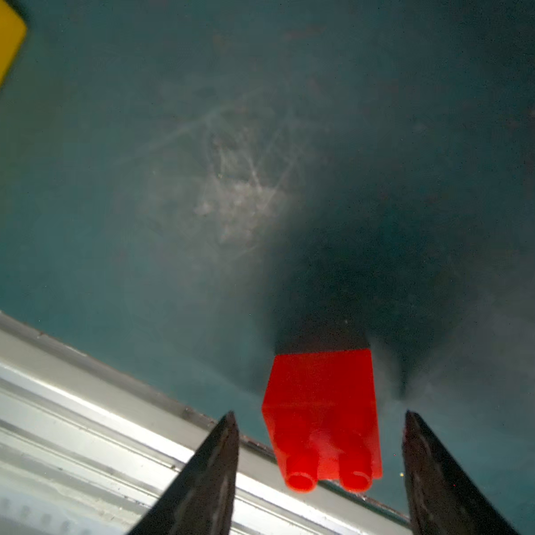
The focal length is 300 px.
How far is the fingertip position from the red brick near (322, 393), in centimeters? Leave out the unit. 2.1
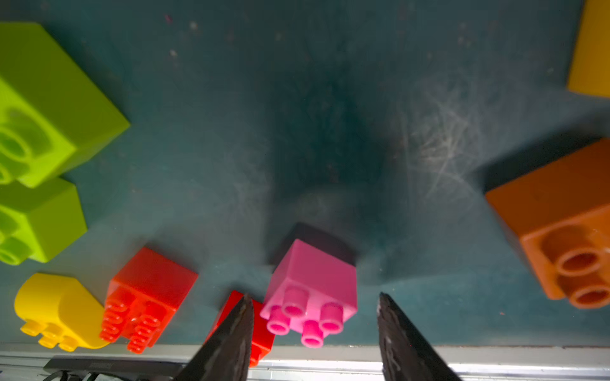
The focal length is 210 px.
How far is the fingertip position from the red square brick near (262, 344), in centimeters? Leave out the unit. 3.8
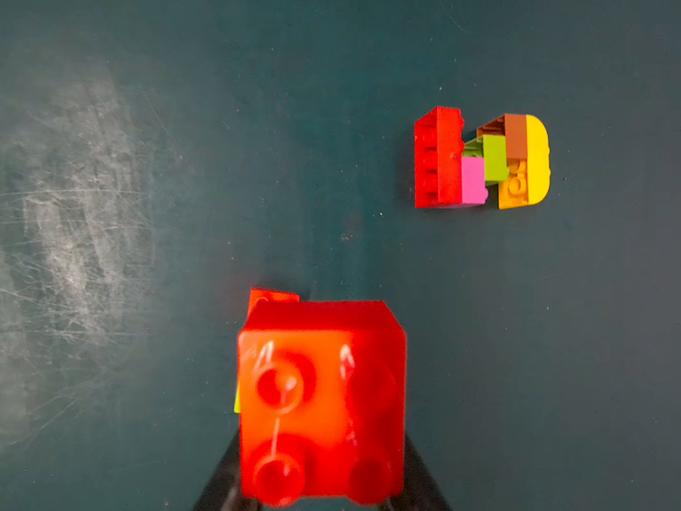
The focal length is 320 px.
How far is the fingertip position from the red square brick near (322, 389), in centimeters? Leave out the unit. 3.8
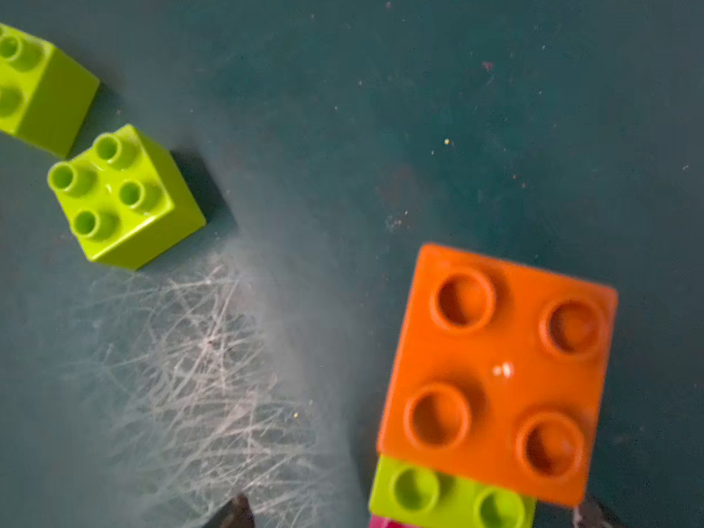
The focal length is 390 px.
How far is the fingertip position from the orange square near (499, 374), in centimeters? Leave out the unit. 5.5
